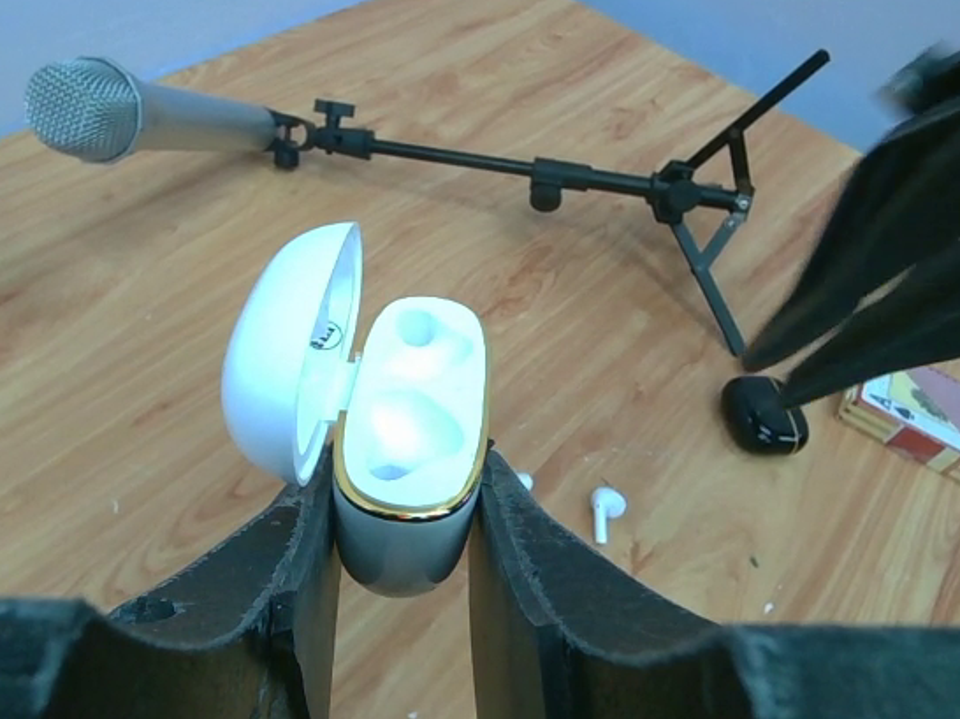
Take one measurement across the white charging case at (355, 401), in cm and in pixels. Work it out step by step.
Real size ≈ 4.2 cm
Endpoints: (241, 315), (475, 492)
Size in pixels = sqrt((475 - 241)^2 + (492 - 315)^2) = 293 px
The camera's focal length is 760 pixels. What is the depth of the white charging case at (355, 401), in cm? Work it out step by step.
Depth = focal length * real size / size in pixels = 760 * 4.2 / 293 = 10.9 cm
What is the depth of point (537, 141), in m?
0.627
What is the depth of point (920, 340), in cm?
20.3
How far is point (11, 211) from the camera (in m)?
0.489
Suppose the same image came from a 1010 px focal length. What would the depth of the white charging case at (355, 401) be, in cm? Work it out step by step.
Depth = focal length * real size / size in pixels = 1010 * 4.2 / 293 = 14.5 cm
